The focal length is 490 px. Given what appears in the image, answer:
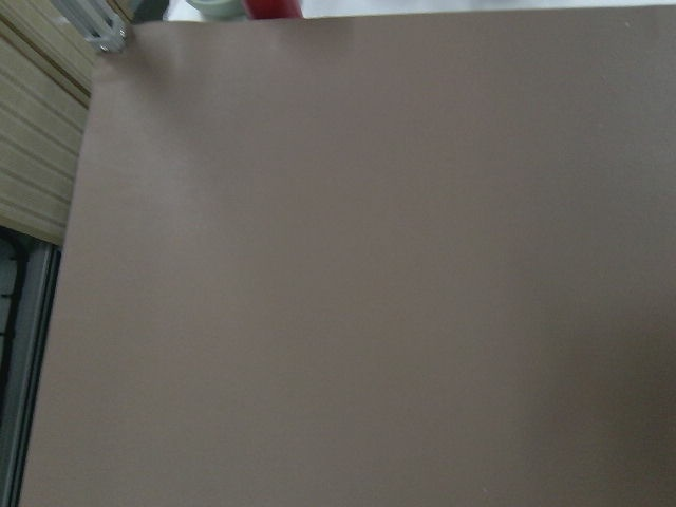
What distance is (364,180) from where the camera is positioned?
0.48 m

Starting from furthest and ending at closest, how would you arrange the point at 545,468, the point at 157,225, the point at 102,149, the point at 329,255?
1. the point at 102,149
2. the point at 157,225
3. the point at 329,255
4. the point at 545,468

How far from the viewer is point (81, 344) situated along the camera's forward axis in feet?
1.57

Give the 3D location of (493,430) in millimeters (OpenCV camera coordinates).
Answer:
(129, 145, 409)

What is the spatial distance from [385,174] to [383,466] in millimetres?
263

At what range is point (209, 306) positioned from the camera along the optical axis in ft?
1.54

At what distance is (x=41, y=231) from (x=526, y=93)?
106.6 centimetres

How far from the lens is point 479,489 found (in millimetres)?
401

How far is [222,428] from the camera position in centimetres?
44.1

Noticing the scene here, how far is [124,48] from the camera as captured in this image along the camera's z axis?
1.829 ft

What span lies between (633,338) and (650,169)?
0.15 meters

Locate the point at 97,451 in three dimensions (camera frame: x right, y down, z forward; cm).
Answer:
(-22.2, 18.0, 45.1)

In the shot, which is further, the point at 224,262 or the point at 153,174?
the point at 153,174

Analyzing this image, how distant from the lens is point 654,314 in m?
0.41

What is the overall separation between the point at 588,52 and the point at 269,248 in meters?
0.36

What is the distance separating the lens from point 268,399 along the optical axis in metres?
0.44

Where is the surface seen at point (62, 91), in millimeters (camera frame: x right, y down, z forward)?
(-576, -345, 1024)

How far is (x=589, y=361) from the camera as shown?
0.41m

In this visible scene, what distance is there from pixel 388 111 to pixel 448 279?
180 millimetres

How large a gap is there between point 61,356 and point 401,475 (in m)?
0.34

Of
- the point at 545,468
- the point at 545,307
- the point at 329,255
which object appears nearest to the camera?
the point at 545,468

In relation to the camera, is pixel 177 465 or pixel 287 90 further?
pixel 287 90

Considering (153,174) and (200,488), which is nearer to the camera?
(200,488)
